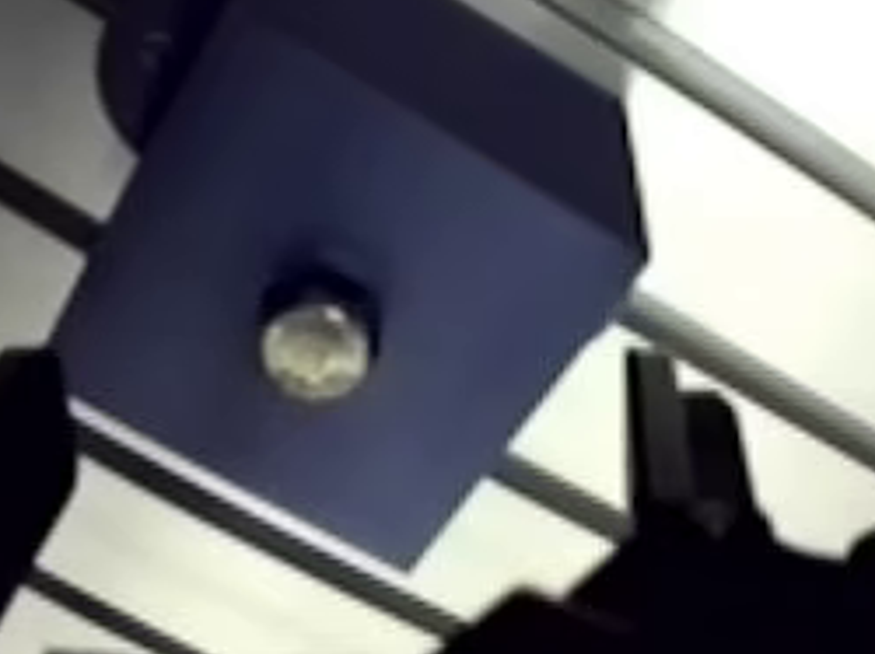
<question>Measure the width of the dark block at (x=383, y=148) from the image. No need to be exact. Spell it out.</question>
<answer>seventy-three millimetres</answer>
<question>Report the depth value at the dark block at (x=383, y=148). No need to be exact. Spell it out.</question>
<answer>one hundred ninety-six millimetres</answer>
